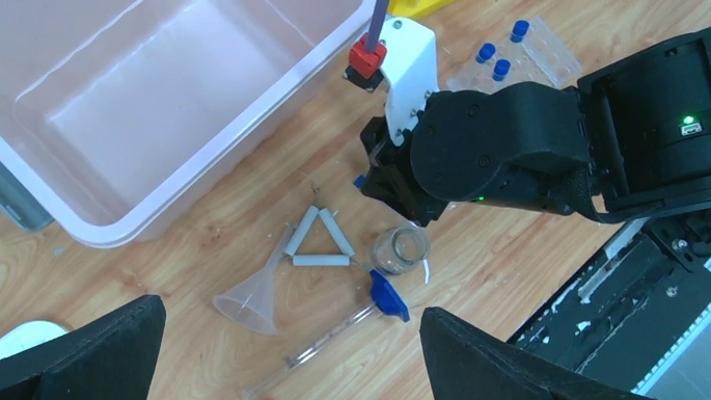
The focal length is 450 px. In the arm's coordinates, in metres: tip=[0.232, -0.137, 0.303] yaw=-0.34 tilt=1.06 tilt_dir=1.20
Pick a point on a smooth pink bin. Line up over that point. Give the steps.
Smooth pink bin: pixel (120, 96)
Going straight down, the gripper lands at: (274, 329)
Gap right in the picture: about -0.162 m
Gap up in the picture: about 0.228 m
Picture right, in the arm's axes = (cos(yaw), sin(yaw)) = (cos(-0.34), sin(-0.34)) = (0.943, -0.333)
Picture up, in the arm's axes = (-sin(yaw), cos(yaw)) = (0.333, 0.943)
Move = gap right * picture right + gap up * picture up = -0.162 * (0.943, -0.333) + 0.228 * (0.333, 0.943) = (-0.077, 0.269) m
Goal = tip + move = (0.232, -0.137) + (-0.077, 0.269) = (0.155, 0.132) m
Length of the move = sqrt((-0.077)^2 + 0.269^2) = 0.280 m
Lined up already (within 0.02 m)? 0.280 >= 0.02, so no
